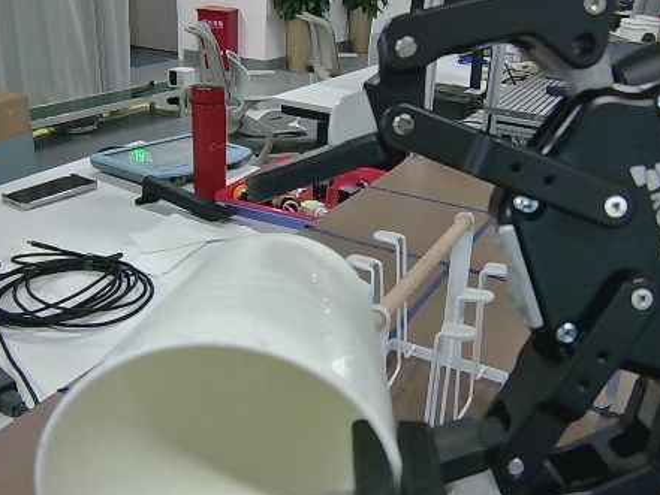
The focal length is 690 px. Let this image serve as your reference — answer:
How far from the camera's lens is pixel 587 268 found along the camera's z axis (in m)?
0.18

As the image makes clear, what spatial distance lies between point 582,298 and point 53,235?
1127mm

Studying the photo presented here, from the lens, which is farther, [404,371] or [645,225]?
[404,371]

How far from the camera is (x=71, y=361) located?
2.813 ft

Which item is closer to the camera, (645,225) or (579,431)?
(645,225)

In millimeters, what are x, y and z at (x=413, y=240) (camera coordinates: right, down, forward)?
(128, -12, 1057)

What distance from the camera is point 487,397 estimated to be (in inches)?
27.64

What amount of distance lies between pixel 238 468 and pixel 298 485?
0.02 meters

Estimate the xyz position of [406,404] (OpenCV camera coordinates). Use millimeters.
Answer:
(75, 154, 687)

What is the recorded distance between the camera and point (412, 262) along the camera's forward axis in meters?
0.98

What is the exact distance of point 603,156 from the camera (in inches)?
7.03

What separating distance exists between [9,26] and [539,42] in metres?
4.29

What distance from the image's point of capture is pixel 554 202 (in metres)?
0.18

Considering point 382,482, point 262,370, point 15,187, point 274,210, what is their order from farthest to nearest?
point 15,187 > point 274,210 > point 262,370 > point 382,482

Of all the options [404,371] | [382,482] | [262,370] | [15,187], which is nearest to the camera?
[382,482]

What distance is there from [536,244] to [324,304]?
0.06 m

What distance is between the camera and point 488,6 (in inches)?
6.74

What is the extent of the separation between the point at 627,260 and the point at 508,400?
0.179ft

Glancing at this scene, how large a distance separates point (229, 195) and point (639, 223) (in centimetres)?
116.3

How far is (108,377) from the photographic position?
0.580 feet

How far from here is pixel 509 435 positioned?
0.20 metres

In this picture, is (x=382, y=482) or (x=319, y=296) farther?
(x=319, y=296)

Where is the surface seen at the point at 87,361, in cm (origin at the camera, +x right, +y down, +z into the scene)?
(-29.4, 13.8, 85.9)
